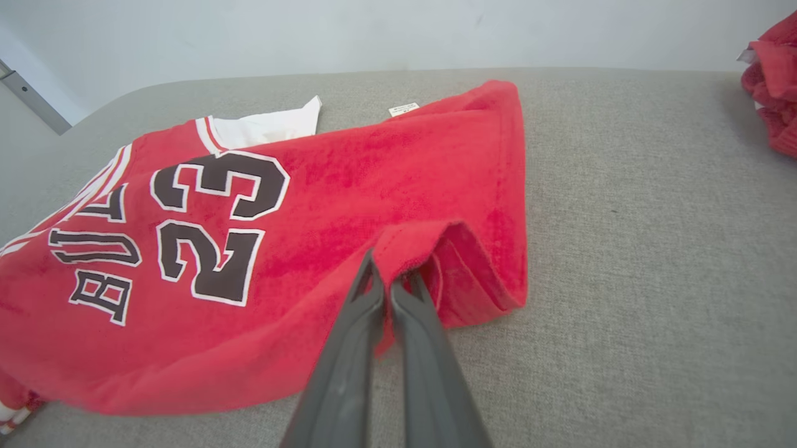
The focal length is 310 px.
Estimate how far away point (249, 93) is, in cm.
31.0
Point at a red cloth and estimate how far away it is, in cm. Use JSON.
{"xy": [175, 284], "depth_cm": 16.4}
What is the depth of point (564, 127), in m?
0.208
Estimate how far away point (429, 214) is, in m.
0.158
